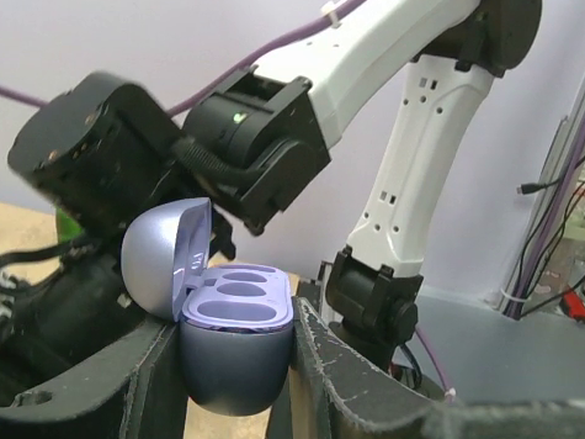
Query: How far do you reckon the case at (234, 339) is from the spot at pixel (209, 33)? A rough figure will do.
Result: Straight line: 0.69 meters.
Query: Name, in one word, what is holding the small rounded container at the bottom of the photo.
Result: Gripper
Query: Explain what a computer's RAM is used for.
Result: RAM temporarily holds the data and programs that the computer is currently using so they can be accessed quickly.
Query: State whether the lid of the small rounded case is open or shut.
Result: The lid of the case is open.
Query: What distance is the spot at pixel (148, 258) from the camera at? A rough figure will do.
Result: Estimated at 0.11 meters.
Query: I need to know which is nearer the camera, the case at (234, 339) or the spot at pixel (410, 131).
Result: It looks like the case at (234, 339) is nearer.
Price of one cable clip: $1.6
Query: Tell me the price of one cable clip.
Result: $1.6
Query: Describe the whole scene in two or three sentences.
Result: A small, glossy lavender-grey case with a hinged lid is held between dark gripper fingers in the foreground. Behind it is a robot arm with white links and black joints, with a purple cable running along it. The background has a pale wall, a grey surface and some loose cables on the right.
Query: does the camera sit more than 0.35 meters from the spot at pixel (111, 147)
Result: No.
